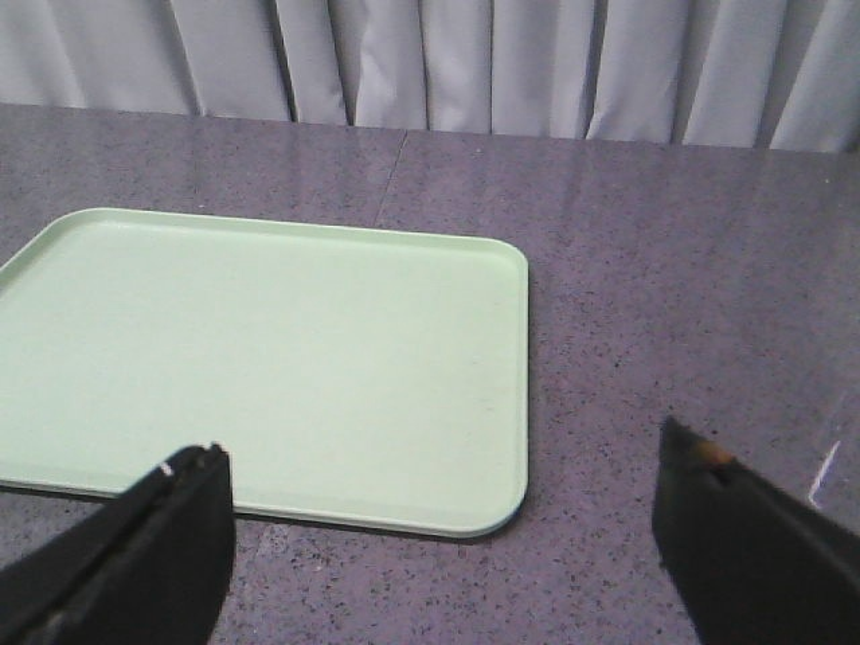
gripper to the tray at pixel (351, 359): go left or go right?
left
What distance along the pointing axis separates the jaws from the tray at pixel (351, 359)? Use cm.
around 28.2 cm
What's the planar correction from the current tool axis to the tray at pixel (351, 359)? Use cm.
left by 5.2 cm, down by 10.7 cm
